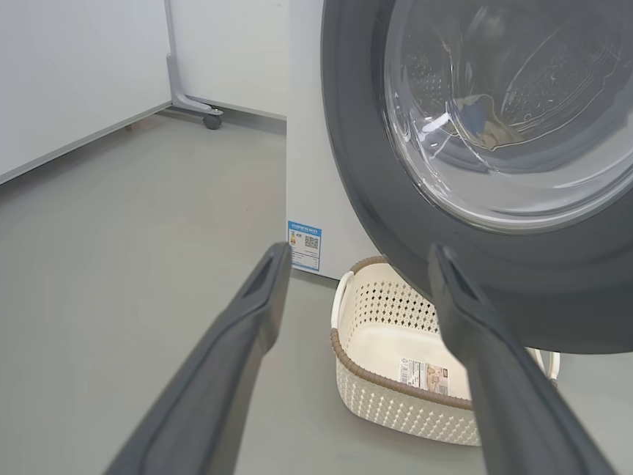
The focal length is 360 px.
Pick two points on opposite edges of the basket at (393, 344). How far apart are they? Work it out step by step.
Real span ~ 24.8 cm
Edge pixels: (376, 257), (412, 435)
Span in pixels = sqrt((412 - 376)**2 + (435 - 257)**2) = 182 px
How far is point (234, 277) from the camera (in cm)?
71.1
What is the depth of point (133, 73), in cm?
106.4
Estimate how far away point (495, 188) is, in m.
0.509
